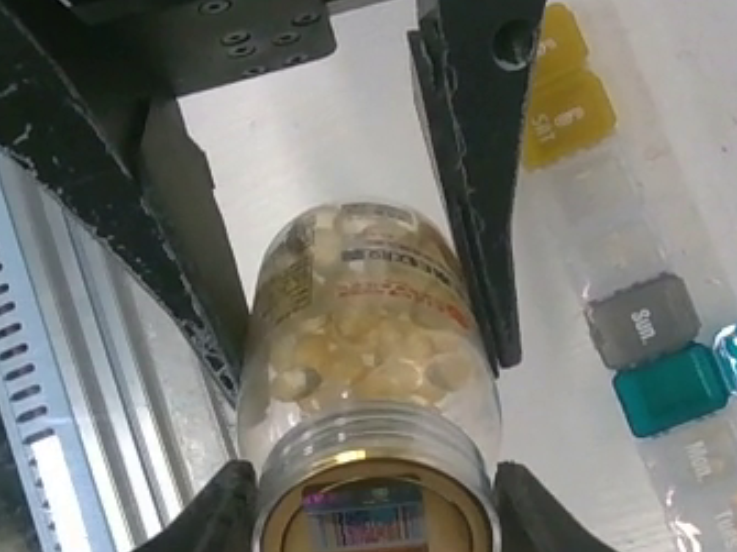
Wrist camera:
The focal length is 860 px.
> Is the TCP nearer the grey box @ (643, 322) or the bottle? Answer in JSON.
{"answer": "bottle"}
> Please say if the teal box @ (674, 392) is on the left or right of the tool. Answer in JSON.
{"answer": "right"}
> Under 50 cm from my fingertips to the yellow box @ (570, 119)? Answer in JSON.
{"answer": true}
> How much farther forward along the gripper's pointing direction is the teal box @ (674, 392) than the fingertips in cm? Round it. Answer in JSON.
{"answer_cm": 12}
